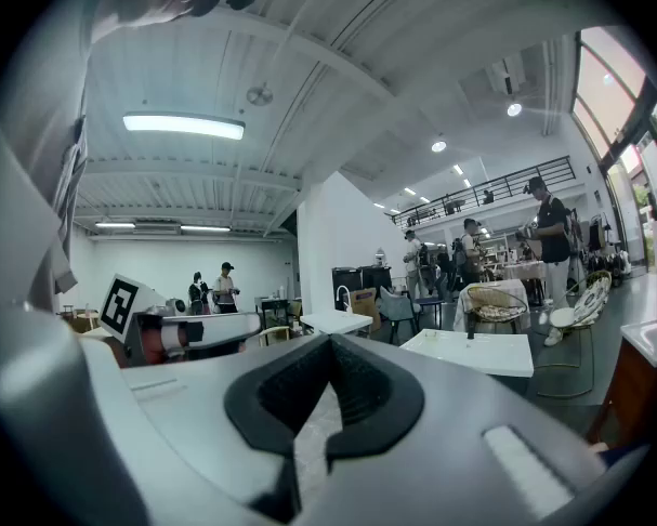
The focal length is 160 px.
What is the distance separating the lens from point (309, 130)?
4.915 ft

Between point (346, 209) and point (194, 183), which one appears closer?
point (194, 183)

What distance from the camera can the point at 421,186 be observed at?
6.656 metres

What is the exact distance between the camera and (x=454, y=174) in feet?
18.005

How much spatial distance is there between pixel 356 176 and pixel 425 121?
12.992 ft

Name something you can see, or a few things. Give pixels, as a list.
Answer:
- wicker chair (495, 302)

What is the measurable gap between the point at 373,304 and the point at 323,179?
205.8 centimetres

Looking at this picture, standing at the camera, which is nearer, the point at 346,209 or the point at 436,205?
the point at 346,209

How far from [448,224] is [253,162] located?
6561 mm

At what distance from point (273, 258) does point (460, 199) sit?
7306 millimetres

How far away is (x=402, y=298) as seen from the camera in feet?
5.882

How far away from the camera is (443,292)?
2.014m

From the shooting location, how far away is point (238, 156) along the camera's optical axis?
69.60 inches

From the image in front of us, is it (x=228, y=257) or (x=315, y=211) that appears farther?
(x=228, y=257)

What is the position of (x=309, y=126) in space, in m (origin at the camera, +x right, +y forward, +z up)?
(-0.219, 1.436, 1.479)

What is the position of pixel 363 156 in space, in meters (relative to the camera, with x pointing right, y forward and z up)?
(1.401, 5.808, 4.336)

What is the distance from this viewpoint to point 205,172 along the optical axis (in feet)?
5.757

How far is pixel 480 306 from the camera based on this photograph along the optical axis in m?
1.194
